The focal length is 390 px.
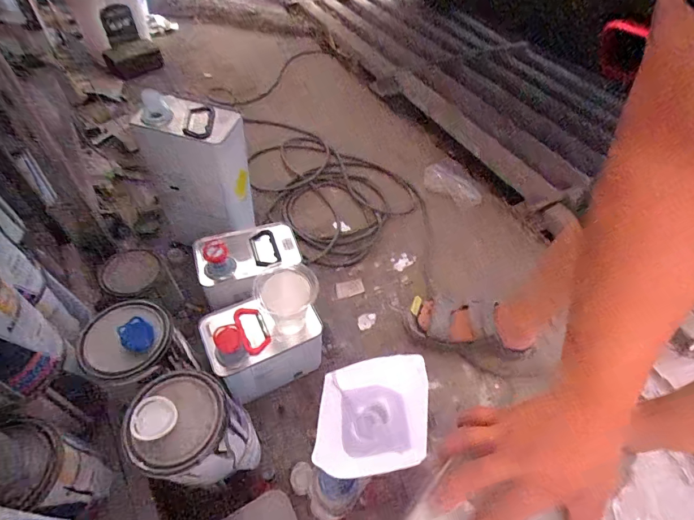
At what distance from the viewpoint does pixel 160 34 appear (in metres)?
1.513

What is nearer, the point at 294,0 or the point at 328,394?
the point at 328,394

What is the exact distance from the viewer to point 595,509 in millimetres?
310

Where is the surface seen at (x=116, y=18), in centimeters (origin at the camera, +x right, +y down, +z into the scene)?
(-73.7, -77.3, 123.4)

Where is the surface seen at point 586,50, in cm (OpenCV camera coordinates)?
(58.8, -51.7, 94.9)

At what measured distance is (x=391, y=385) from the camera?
42.3 centimetres

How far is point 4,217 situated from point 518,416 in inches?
26.51

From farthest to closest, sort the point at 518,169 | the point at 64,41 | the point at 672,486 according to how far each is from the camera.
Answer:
the point at 64,41 > the point at 518,169 > the point at 672,486

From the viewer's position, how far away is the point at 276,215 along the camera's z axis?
1.023m

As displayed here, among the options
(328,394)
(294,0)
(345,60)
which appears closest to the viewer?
(328,394)

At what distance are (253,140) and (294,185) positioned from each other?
0.241 meters

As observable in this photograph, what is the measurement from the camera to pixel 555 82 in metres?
1.009

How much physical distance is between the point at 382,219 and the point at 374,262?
131 millimetres

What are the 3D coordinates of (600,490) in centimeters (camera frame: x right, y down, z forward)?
(20.1, 18.3, 30.6)

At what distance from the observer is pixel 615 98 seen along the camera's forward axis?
1018 millimetres

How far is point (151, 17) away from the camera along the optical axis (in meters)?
1.412

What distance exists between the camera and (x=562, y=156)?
1.107 meters

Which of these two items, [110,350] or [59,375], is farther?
[110,350]

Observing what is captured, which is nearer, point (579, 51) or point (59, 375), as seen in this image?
point (59, 375)

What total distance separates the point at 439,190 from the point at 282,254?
545 millimetres

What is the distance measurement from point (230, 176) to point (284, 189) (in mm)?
203

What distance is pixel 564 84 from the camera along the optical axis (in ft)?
3.310

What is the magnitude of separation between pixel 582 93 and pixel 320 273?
2.769ft
